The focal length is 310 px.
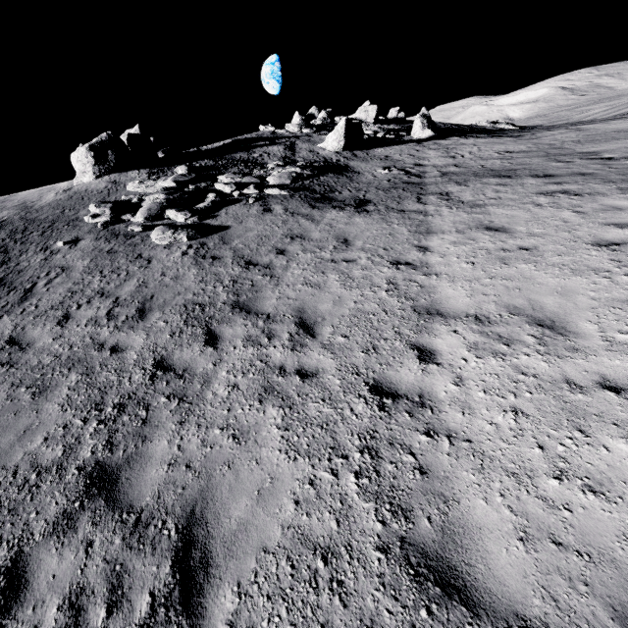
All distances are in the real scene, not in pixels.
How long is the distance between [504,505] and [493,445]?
26.4 inches

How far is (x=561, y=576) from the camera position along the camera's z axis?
8.79 ft

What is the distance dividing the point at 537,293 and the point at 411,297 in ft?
7.15

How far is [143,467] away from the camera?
14.1 ft

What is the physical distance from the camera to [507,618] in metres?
2.54

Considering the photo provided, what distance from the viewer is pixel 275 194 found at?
1449cm

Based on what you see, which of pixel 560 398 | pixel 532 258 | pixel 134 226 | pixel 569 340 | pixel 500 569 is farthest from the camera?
pixel 134 226

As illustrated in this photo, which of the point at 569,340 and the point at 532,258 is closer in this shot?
the point at 569,340

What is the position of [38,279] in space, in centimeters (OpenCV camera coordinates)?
(-848, -107, 968)

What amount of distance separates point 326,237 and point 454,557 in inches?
340

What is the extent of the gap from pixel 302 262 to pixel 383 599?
7351 millimetres

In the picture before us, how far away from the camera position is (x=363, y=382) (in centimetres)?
492

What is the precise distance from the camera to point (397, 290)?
6867 millimetres

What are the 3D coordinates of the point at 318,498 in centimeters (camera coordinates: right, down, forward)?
(5, 211, 359)

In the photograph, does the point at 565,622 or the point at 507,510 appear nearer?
the point at 565,622

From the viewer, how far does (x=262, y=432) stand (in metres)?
4.48

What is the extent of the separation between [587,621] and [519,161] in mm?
16413

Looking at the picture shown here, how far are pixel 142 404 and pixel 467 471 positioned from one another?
16.1 ft

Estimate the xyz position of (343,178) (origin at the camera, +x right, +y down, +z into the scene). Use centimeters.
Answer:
(157, -712, 1645)

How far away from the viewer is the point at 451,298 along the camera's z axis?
6223 mm

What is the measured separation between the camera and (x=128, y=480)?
164 inches

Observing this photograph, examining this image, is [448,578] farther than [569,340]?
No

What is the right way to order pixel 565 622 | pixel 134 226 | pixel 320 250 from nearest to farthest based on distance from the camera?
pixel 565 622, pixel 320 250, pixel 134 226
